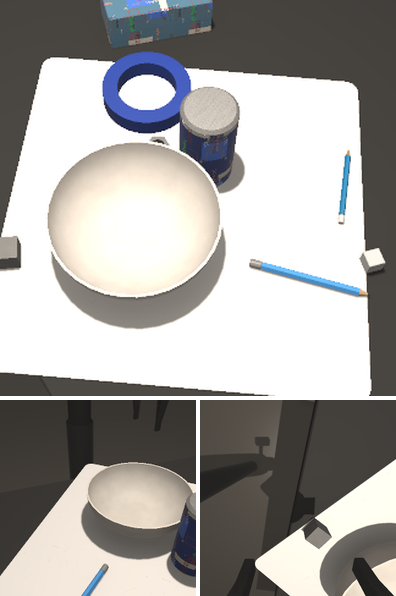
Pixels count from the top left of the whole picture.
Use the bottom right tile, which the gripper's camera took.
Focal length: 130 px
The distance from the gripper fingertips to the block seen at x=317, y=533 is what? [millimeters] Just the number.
93

